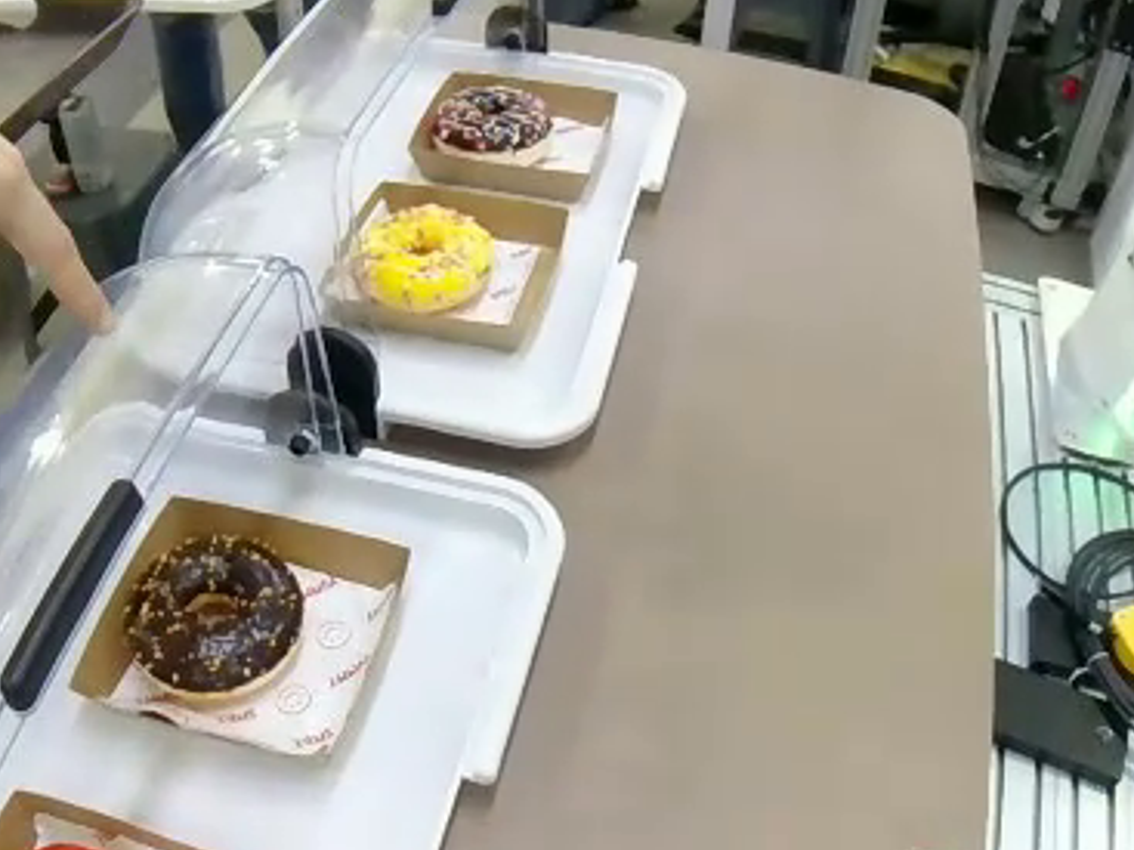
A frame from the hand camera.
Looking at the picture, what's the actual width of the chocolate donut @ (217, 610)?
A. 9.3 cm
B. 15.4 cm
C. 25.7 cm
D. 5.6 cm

A

